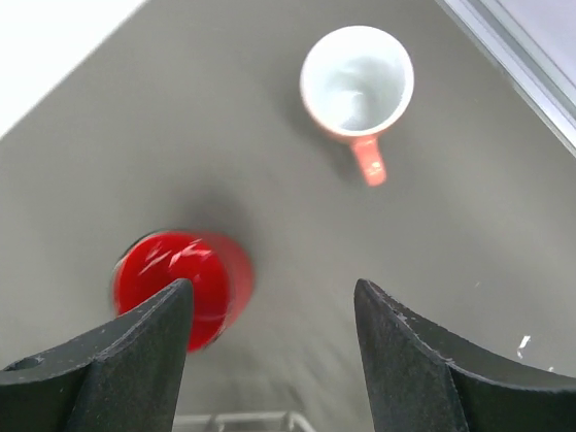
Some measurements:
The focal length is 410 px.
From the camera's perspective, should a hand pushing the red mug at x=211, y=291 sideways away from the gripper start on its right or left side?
right
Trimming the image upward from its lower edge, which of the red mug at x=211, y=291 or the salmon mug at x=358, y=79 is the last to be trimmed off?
the salmon mug
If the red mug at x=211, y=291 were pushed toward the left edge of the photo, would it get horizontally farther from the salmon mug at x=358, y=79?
yes
